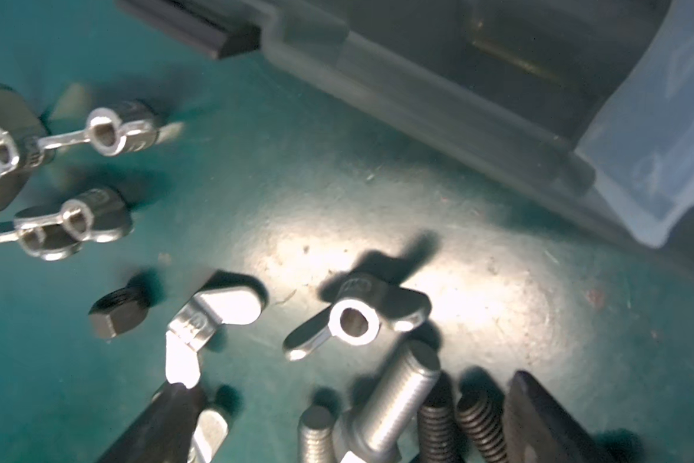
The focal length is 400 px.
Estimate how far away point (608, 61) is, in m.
0.105
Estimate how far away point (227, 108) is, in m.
0.146
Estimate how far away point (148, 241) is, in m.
0.175
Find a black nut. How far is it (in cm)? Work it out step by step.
Location: (119, 311)
Opposite edges: (110, 292), (127, 331)
Apparent size = √((127 - 110)² + (331 - 292)²) = 43 px
Real size ≈ 1.9 cm
Depth = focal length · real size / apparent size = 400 · 1.9 / 43 = 17.7 cm
